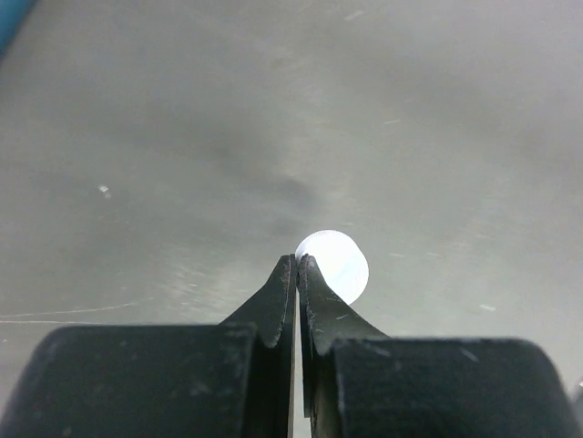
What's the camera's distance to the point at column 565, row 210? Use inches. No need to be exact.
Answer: 8 in
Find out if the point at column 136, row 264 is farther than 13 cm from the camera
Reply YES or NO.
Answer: YES
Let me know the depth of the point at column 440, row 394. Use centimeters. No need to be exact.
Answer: 3 cm
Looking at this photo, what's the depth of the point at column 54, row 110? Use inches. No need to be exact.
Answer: 6 in
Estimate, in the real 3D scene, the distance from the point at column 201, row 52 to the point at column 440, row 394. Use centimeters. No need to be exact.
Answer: 15 cm
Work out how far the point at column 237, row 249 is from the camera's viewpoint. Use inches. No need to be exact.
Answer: 7 in
